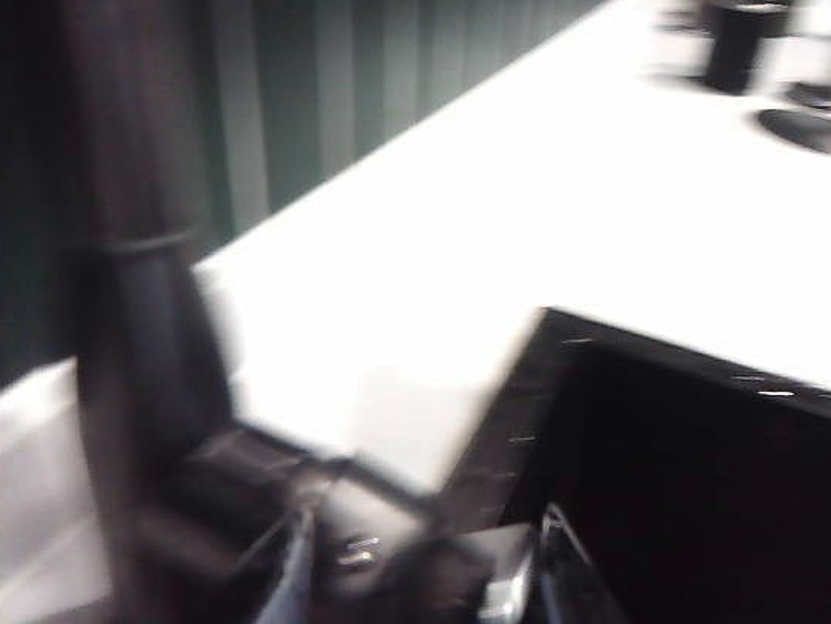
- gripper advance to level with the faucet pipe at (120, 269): 6 centimetres
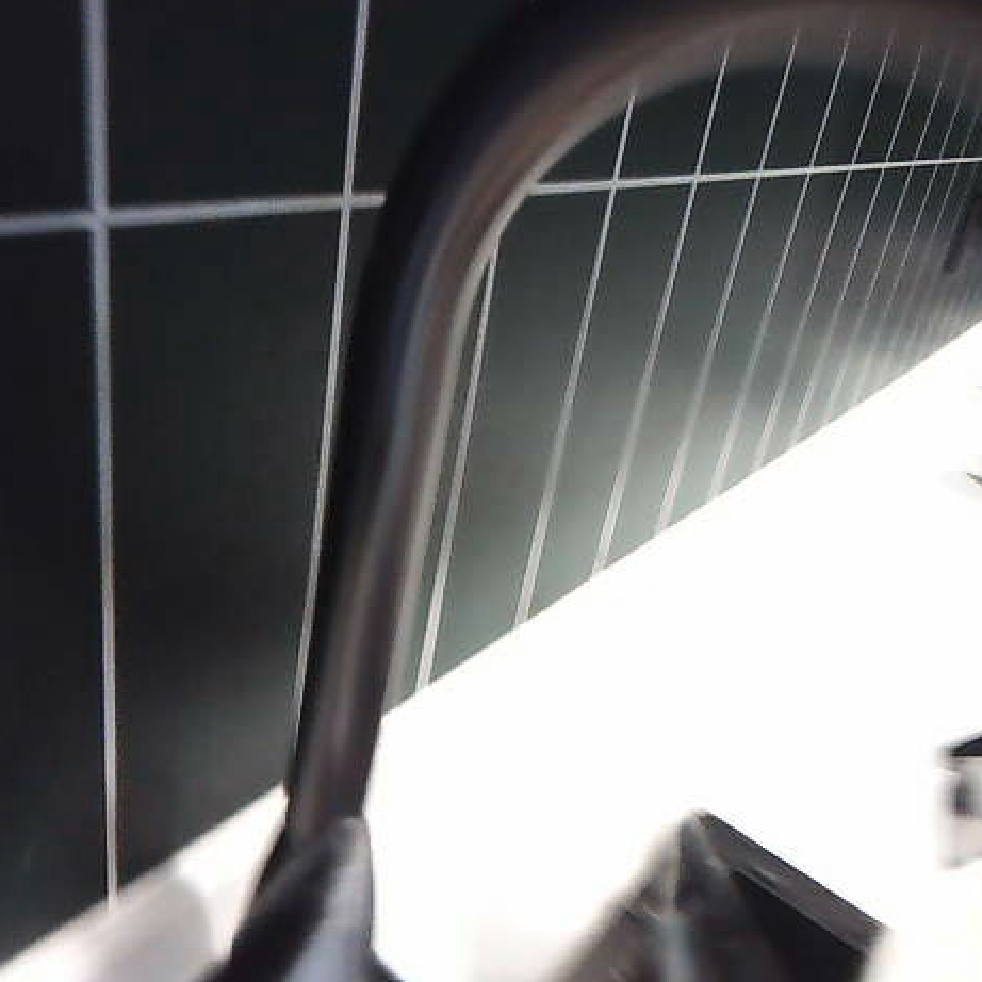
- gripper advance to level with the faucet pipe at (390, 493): 12 centimetres
